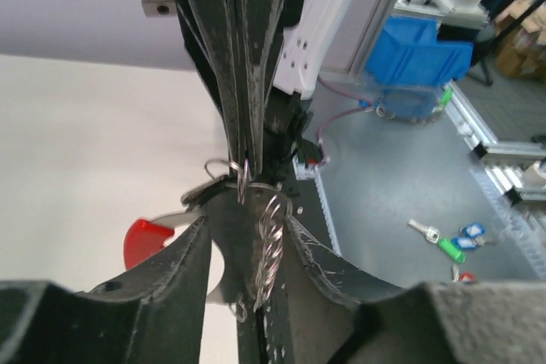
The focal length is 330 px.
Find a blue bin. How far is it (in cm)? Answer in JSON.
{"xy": [412, 60], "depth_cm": 75.7}
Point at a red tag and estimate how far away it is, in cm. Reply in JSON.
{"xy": [146, 236], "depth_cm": 15.3}
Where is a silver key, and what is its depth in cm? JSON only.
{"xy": [431, 234], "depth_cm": 53.9}
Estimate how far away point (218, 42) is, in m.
0.114
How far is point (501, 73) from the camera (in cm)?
283.3
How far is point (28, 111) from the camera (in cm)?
58.3
